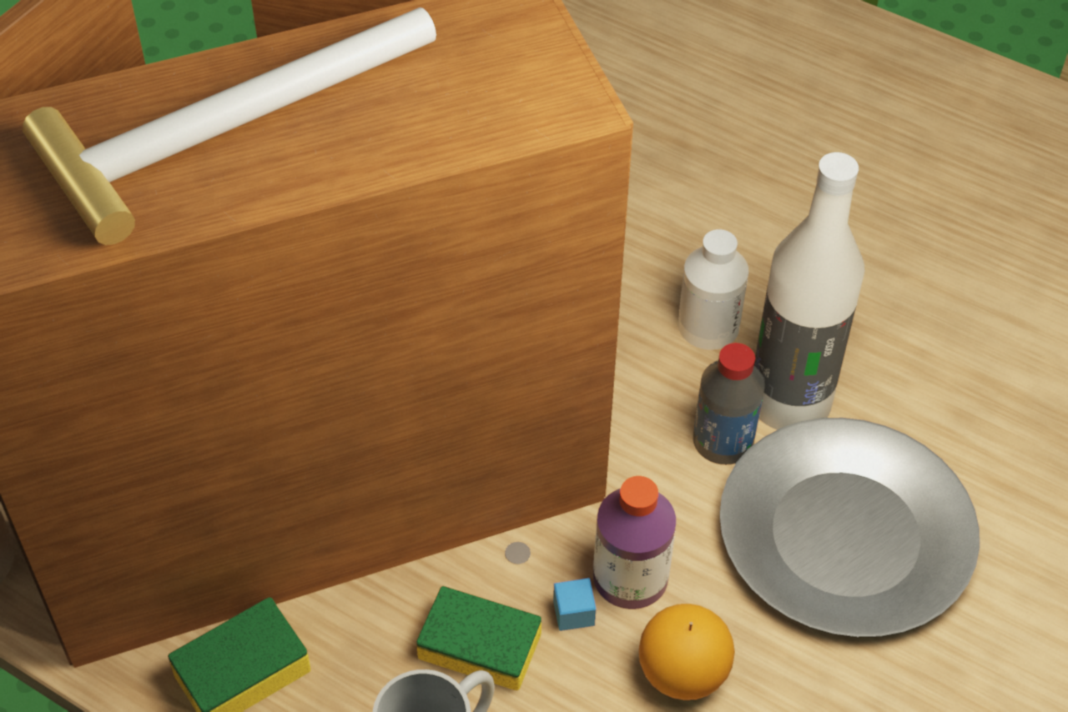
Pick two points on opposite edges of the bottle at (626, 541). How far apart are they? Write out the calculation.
Physical size ≈ 6.2 cm
Opposite edges: (595, 537), (672, 547)
Size in the image = √((672 − 595)² + (547 − 537)²) = 78 px
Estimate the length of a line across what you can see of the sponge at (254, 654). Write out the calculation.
Physical size ≈ 9.7 cm
Opposite edges: (185, 694), (294, 631)
Size in the image = √((294 − 185)² + (694 − 631)²) = 126 px
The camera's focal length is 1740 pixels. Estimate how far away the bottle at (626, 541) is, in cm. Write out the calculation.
Depth = focal length × physical size / size in the image = 1740 × 6.2 / 78 = 138.3 cm
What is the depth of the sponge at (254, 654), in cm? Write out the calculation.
Depth = focal length × physical size / size in the image = 1740 × 9.7 / 126 = 134.0 cm
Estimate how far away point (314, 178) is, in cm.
112.3
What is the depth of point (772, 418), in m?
1.548
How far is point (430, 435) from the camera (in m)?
1.338
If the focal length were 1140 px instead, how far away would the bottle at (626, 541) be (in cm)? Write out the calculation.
Depth = focal length × physical size / size in the image = 1140 × 6.2 / 78 = 90.6 cm
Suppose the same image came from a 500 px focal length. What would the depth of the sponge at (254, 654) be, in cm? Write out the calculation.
Depth = focal length × physical size / size in the image = 500 × 9.7 / 126 = 38.5 cm
